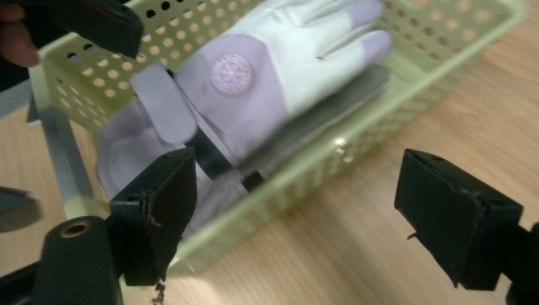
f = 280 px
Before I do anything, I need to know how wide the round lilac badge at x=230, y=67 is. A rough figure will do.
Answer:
1 inch, roughly.
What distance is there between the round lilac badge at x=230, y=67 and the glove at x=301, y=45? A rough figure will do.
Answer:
Around 2 inches.
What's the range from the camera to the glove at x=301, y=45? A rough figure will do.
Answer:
Looks like 8 inches.
